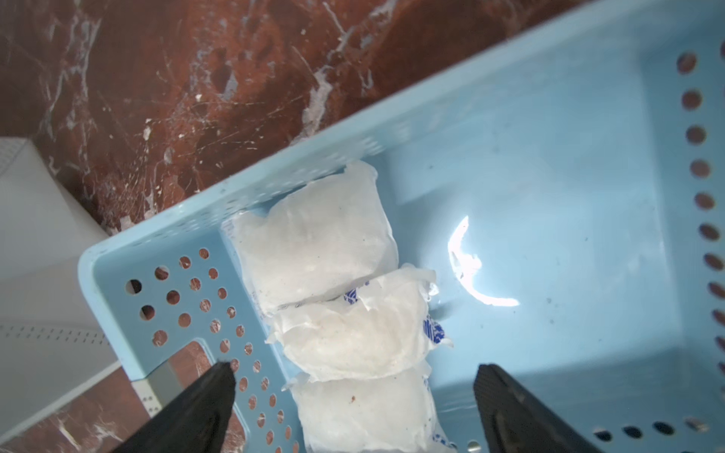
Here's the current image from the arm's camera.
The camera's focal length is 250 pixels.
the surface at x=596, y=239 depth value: 151 millimetres
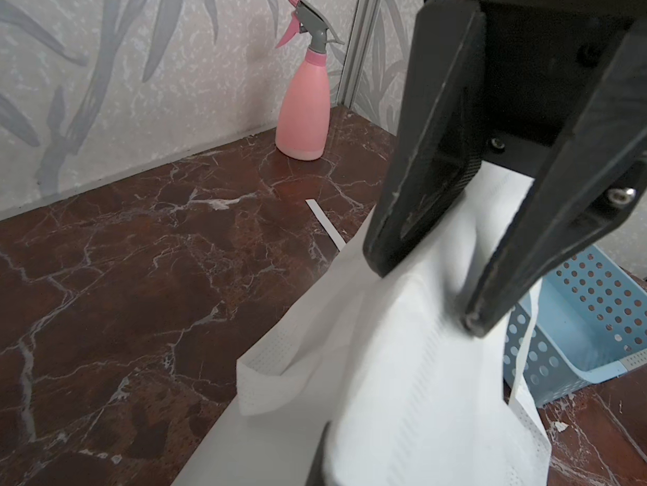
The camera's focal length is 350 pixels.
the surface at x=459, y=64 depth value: 101 millimetres
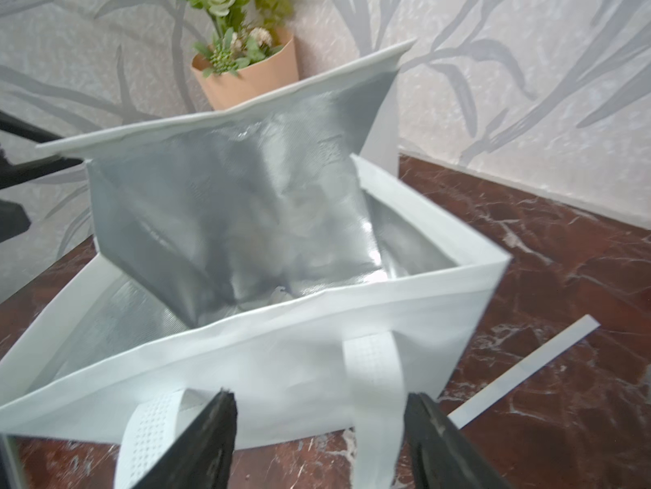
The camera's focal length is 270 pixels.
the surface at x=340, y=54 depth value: 549 millimetres
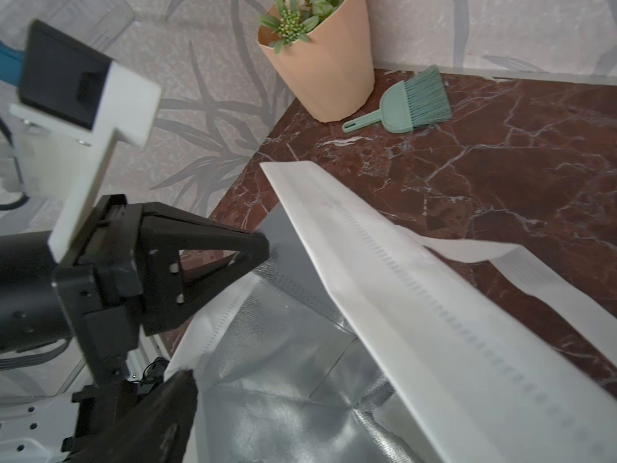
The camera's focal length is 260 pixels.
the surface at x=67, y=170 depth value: 127 millimetres
